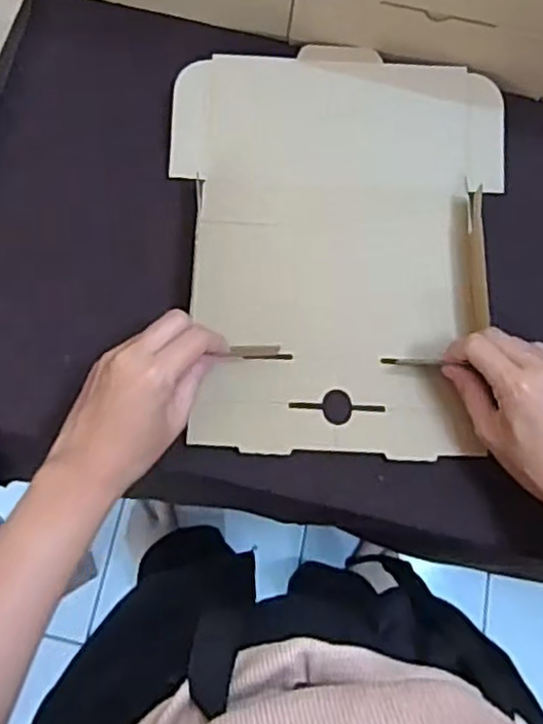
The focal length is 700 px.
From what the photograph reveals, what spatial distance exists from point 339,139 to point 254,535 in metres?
0.83

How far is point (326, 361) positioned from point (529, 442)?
0.14 metres

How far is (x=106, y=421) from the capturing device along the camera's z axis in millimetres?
401

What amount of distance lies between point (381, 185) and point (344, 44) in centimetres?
12.1

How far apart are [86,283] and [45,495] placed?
0.549 ft

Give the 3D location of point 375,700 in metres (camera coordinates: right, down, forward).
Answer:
(0.040, 0.129, 0.304)

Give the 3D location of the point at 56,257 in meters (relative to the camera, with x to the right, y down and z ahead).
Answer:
(-0.155, -0.076, 0.491)

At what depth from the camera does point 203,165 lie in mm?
500

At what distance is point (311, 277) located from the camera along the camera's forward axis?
502mm

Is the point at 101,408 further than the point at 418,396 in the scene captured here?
No

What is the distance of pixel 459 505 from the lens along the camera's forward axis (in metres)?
0.48

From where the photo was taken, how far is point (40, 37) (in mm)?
500

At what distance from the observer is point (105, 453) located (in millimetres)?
400

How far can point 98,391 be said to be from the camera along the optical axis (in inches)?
16.09

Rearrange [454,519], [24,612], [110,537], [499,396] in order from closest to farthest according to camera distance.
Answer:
[24,612]
[499,396]
[454,519]
[110,537]

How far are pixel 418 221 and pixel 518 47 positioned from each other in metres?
0.15

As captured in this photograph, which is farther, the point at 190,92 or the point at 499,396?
the point at 190,92

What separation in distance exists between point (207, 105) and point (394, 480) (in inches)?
11.71

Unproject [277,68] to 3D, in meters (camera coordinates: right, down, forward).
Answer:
(0.004, -0.226, 0.504)

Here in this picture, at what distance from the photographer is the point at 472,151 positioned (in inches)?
20.10

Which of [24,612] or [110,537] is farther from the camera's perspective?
[110,537]

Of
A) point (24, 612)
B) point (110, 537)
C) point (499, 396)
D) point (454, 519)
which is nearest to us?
point (24, 612)

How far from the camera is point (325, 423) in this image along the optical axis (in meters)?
0.47
